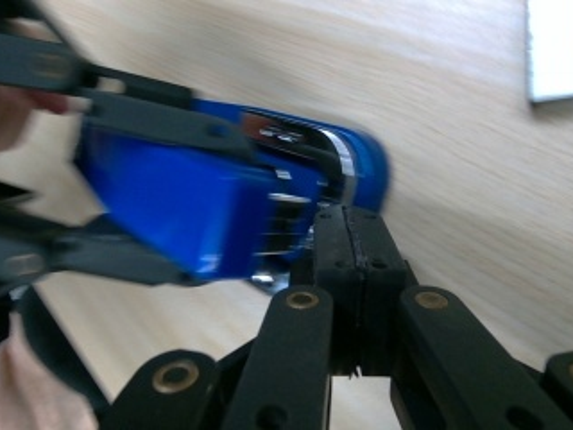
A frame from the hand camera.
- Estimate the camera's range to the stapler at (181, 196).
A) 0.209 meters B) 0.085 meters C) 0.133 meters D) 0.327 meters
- B
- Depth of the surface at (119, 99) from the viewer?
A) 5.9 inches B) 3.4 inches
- B
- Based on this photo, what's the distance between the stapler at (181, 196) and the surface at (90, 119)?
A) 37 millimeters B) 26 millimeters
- B
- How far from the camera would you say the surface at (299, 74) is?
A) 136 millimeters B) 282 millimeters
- A
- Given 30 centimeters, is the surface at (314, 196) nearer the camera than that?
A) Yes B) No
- A
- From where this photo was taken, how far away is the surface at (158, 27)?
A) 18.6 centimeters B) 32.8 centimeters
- A
